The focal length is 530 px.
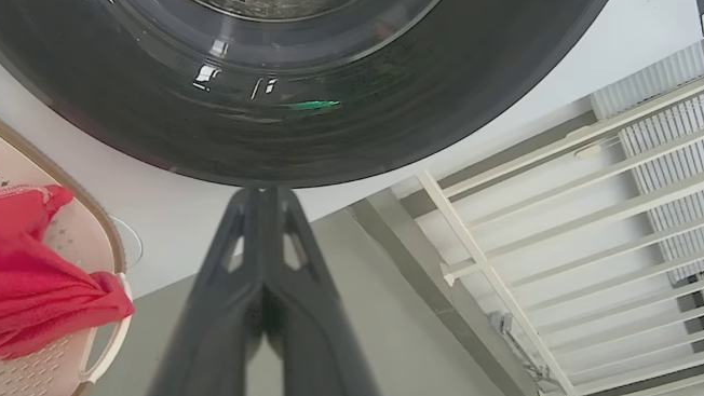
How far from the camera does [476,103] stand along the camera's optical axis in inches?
16.82

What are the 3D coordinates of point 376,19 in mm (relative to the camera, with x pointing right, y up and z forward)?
(20, 146, 429)

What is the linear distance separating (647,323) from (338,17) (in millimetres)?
2062

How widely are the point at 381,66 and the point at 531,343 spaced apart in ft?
6.268

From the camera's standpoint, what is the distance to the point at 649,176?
1.672 metres

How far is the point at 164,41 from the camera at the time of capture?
41.4cm

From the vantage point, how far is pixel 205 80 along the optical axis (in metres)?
0.438

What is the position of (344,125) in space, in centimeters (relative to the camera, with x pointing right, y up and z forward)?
(-0.6, 6.2, 45.4)

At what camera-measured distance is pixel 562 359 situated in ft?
7.184

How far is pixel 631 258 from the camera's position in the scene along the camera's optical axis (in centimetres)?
186.6

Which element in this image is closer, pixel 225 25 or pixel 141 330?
pixel 225 25

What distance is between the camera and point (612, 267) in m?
1.892

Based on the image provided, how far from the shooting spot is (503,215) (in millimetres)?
1730

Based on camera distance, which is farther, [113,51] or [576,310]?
[576,310]

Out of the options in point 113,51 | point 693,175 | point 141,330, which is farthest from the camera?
point 693,175

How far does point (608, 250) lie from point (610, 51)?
1537 millimetres

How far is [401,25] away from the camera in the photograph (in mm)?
427

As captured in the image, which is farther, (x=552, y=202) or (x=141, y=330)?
(x=552, y=202)

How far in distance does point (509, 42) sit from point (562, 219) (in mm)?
1459

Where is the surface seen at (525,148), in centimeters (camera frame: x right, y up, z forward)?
(50.0, 14.8, 162.5)

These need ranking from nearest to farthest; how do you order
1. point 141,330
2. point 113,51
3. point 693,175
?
point 113,51, point 141,330, point 693,175

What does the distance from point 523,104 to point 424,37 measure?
9.7cm

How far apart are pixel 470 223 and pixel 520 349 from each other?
672mm
